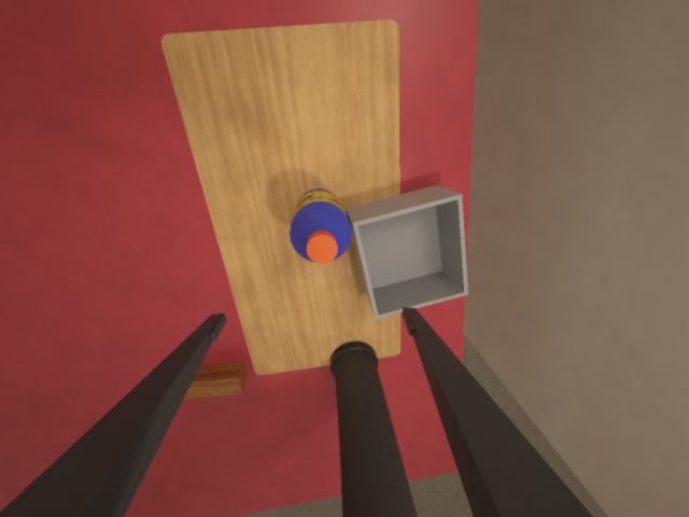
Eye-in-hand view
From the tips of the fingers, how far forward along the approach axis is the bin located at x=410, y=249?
27.2 centimetres
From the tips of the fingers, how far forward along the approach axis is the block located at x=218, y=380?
20.3 centimetres
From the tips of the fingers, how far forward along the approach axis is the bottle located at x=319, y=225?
13.8 centimetres
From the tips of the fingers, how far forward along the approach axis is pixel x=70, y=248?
24.1 centimetres
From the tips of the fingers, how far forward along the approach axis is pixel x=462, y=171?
28.7 centimetres
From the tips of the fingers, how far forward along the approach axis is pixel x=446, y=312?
27.7 centimetres
